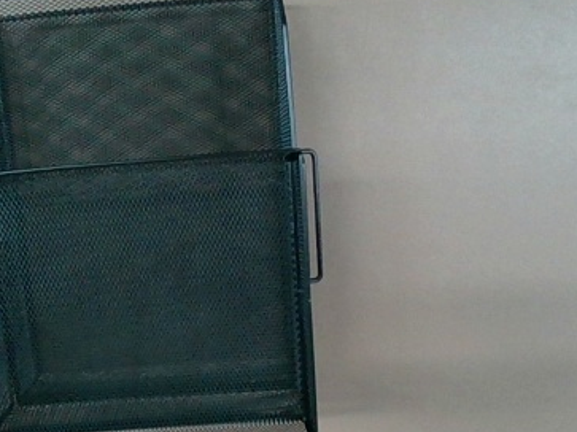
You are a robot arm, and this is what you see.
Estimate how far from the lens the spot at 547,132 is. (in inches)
About 23 in
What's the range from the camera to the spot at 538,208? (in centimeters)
About 58 cm
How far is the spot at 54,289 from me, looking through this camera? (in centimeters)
About 53 cm
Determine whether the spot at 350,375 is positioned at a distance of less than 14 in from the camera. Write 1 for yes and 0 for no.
0
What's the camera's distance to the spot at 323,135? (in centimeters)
About 55 cm
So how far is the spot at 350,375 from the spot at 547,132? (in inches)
About 11 in
